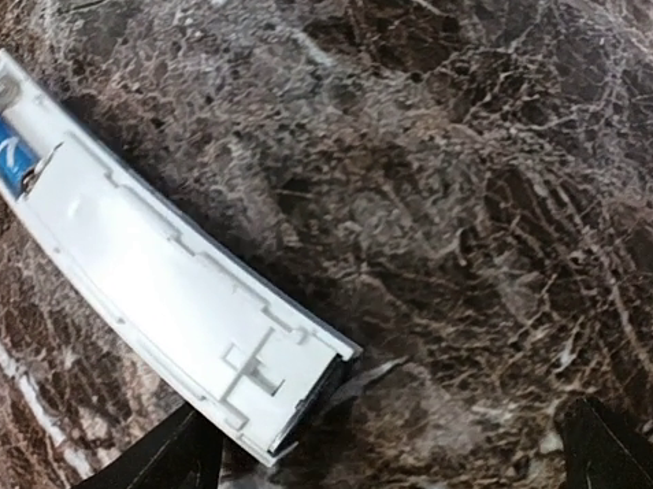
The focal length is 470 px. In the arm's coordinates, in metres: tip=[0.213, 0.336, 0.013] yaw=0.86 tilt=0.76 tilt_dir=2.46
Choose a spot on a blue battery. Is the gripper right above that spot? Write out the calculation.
Blue battery: at (3, 147)
Spot straight below the gripper: (396, 424)
Offset right in the picture ~ -0.109 m
Offset up in the picture ~ 0.063 m
Picture right, in the arm's axes = (cos(yaw), sin(yaw)) = (cos(0.86), sin(0.86)) = (0.652, 0.758)
Picture up, in the arm's axes = (-sin(yaw), cos(yaw)) = (-0.758, 0.652)
Move = offset right * picture right + offset up * picture up = -0.109 * (0.652, 0.758) + 0.063 * (-0.758, 0.652) = (-0.119, -0.042) m
Goal = tip + move = (0.213, 0.336) + (-0.119, -0.042) = (0.094, 0.294) m
Length of the move = sqrt((-0.119)**2 + (-0.042)**2) = 0.126 m
Lined up (within 0.02 m)? 0.126 >= 0.02, so no
